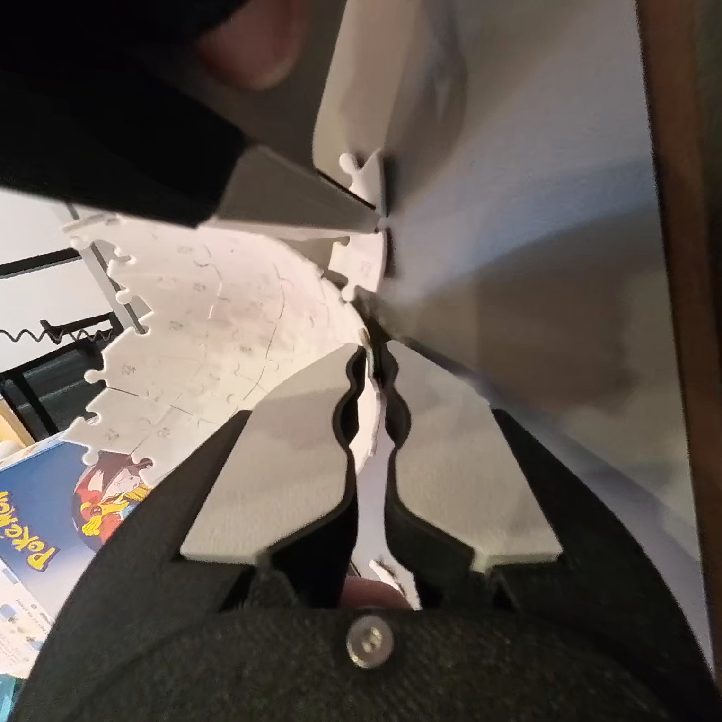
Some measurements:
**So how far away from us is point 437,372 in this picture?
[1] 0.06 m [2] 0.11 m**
2

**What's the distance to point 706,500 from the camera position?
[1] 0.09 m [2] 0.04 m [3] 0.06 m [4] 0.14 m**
1

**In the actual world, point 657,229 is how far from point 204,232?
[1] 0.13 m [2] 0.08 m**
1

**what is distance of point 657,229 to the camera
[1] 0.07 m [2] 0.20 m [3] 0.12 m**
1

